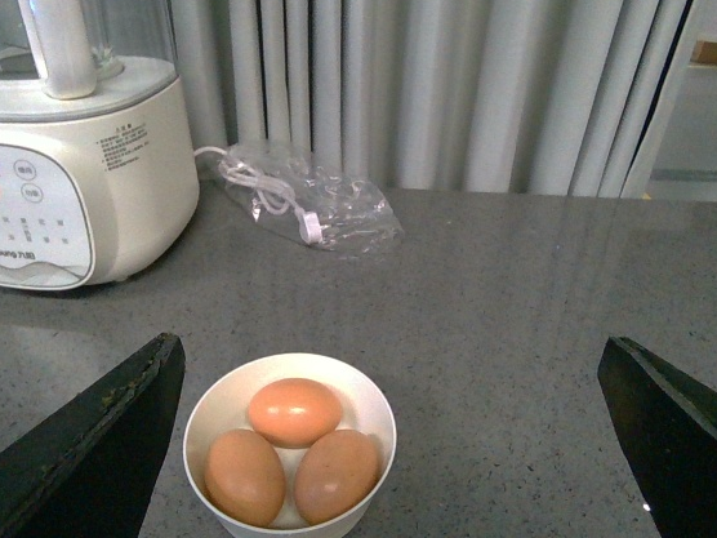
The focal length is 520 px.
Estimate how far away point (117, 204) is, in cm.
41.5
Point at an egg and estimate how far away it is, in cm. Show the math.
Location: (295, 409)
Edge pixels: (261, 433), (327, 388)
Size in pixels = sqrt((327 - 261)^2 + (433 - 388)^2) = 80 px
Actual size: about 4.8 cm
Depth = focal length * actual size / size in pixels = 520 * 4.8 / 80 = 31.2 cm
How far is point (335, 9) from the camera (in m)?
0.541
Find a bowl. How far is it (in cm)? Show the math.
Location: (218, 412)
Edge pixels: (183, 445), (395, 445)
Size in pixels = 395 - 183 = 212 px
Actual size: about 11.6 cm
Depth = focal length * actual size / size in pixels = 520 * 11.6 / 212 = 28.5 cm
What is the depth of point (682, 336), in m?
0.429
